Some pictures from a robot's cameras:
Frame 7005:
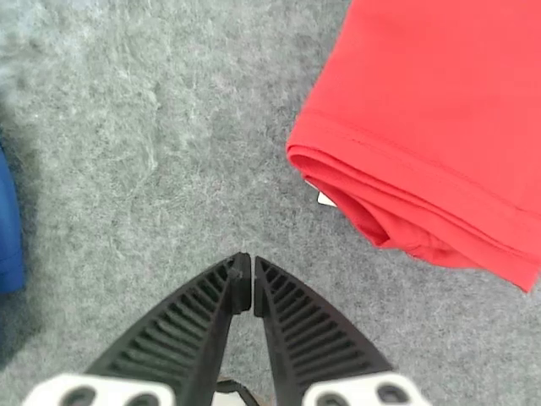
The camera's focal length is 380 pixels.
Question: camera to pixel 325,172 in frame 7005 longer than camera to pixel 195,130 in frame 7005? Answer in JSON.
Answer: {"result": false}

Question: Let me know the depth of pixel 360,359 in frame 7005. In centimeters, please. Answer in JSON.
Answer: {"result_cm": 8.5}

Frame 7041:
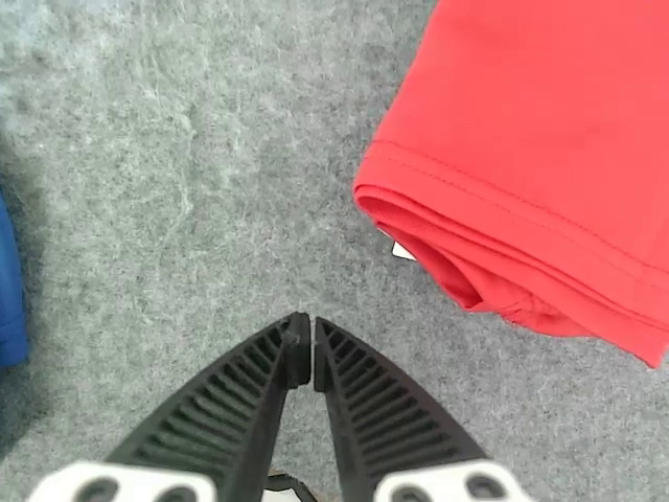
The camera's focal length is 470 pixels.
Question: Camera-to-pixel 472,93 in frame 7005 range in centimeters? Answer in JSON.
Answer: {"result_cm": 16.8}

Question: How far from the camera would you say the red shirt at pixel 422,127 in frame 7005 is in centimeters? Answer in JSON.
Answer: {"result_cm": 16.3}

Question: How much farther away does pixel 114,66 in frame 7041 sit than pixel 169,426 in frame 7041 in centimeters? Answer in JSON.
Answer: {"result_cm": 12.7}

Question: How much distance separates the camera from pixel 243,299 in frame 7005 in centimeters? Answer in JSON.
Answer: {"result_cm": 12.7}

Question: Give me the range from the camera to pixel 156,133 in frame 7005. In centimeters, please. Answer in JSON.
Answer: {"result_cm": 22.2}

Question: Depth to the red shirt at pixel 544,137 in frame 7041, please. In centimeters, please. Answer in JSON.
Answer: {"result_cm": 16.3}

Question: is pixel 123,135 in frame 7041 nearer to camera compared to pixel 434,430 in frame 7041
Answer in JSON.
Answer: {"result": false}

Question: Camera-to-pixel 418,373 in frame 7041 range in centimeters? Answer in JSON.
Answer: {"result_cm": 23.4}

